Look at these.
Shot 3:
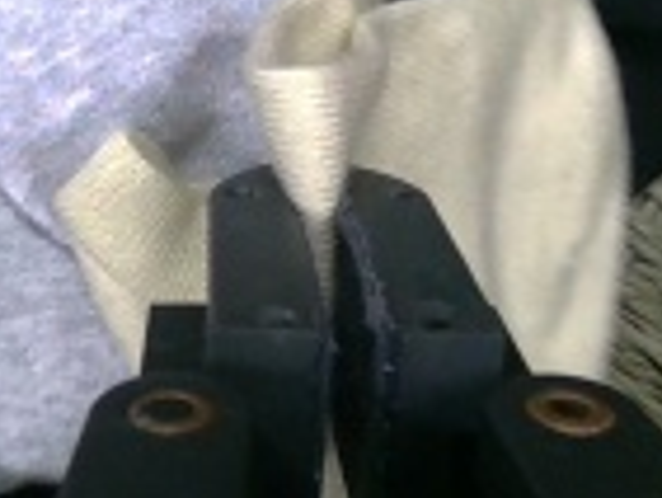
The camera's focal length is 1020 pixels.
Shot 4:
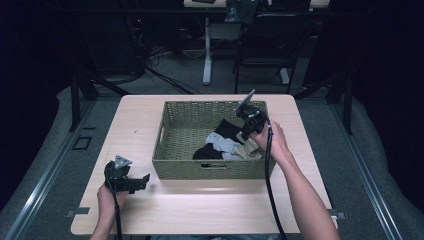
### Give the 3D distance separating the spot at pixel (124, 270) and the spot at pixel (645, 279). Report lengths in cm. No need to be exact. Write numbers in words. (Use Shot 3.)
Ten centimetres

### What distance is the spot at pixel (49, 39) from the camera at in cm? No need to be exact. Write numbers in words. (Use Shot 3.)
Sixteen centimetres

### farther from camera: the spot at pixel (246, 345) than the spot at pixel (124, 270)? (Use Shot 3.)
No

